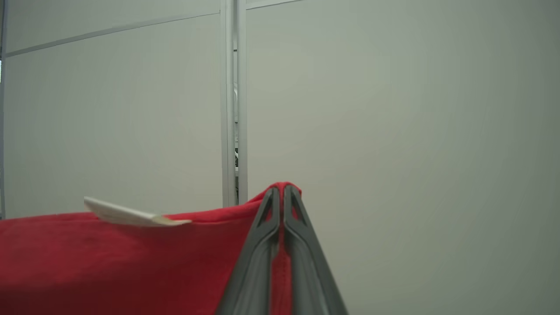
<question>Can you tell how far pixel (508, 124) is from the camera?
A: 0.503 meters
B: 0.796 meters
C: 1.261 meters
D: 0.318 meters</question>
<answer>A</answer>
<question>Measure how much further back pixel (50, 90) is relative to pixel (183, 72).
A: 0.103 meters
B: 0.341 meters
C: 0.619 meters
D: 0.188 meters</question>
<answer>A</answer>
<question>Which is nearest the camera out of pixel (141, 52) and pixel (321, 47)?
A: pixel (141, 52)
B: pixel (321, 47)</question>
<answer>B</answer>
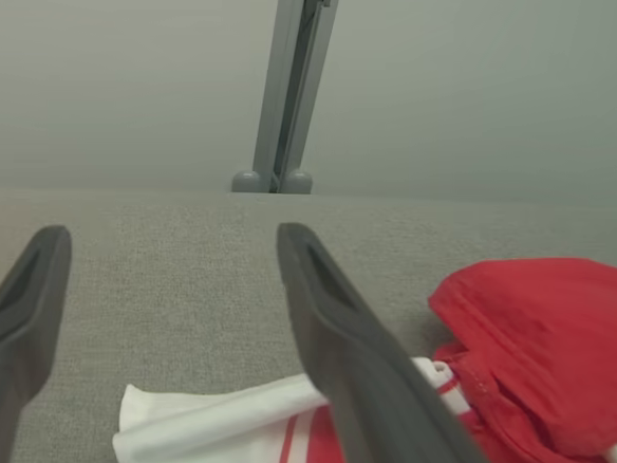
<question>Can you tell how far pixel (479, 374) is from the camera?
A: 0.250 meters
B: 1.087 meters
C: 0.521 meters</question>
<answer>A</answer>
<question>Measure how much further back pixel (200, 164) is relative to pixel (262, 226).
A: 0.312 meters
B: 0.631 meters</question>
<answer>A</answer>
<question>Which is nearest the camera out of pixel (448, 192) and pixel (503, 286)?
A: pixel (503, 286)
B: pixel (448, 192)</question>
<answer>A</answer>
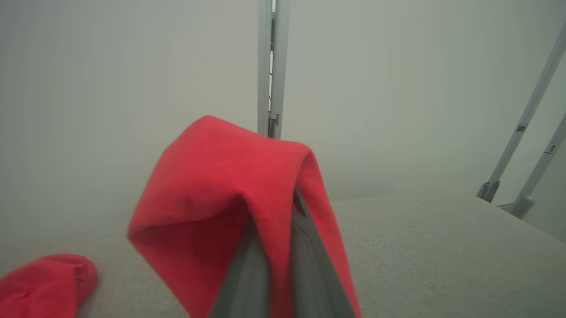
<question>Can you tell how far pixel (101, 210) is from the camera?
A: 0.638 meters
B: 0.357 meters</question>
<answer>A</answer>
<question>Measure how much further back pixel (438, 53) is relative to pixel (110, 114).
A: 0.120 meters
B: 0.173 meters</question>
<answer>A</answer>
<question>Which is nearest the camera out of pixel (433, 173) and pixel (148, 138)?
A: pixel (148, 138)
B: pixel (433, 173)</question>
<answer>A</answer>
